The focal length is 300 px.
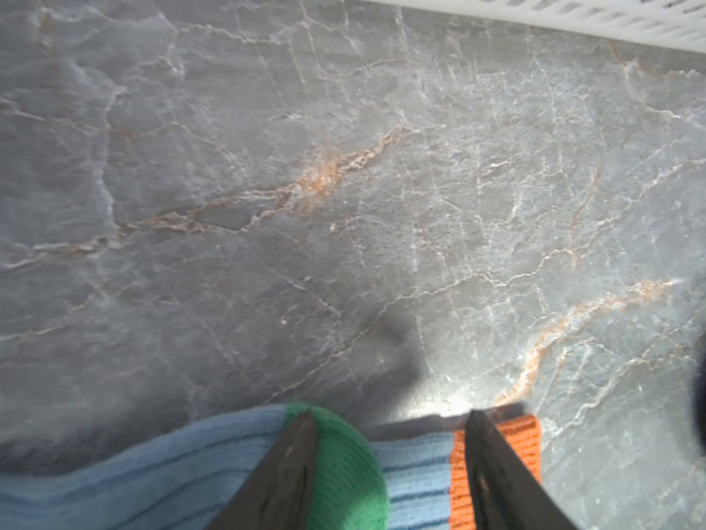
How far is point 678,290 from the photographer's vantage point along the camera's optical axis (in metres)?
0.135

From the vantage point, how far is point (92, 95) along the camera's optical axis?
0.095 meters

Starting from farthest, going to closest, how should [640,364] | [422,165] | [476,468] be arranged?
[640,364]
[422,165]
[476,468]

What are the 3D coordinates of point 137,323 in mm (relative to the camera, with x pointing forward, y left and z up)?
(98, 64, -17)

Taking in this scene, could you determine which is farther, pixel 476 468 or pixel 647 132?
pixel 647 132

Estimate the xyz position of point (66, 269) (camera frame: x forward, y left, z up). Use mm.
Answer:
(95, 81, -1)

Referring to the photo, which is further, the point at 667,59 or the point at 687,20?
the point at 667,59

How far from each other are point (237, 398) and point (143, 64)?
101mm

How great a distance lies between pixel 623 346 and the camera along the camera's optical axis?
0.426 feet

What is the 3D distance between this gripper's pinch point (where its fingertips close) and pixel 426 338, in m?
0.034

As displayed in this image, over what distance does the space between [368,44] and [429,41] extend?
0.025 metres

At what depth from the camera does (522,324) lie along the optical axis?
0.394 ft

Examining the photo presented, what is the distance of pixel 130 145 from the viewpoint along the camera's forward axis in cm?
9.7

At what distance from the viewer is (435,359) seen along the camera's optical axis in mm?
114

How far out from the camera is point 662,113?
132 mm

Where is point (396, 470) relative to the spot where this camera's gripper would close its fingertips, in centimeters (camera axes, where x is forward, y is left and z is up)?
(1.1, -0.6, -1.9)

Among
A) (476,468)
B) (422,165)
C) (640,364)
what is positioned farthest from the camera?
(640,364)

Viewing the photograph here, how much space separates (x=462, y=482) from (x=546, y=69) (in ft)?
0.534

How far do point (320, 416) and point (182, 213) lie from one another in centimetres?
7.4

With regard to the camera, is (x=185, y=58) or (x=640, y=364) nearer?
(x=185, y=58)

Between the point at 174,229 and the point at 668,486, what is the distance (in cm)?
24.8

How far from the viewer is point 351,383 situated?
0.356ft

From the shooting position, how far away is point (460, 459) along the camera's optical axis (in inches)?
4.35

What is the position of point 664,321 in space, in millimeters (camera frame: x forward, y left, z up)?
(134, -157, -27)

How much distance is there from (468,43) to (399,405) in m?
0.136

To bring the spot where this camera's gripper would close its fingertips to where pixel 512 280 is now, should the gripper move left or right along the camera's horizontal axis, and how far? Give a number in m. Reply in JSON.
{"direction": "right", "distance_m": 0.057}

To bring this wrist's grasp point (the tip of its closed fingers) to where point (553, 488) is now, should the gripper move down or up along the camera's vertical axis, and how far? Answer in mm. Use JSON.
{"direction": "down", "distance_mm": 44}
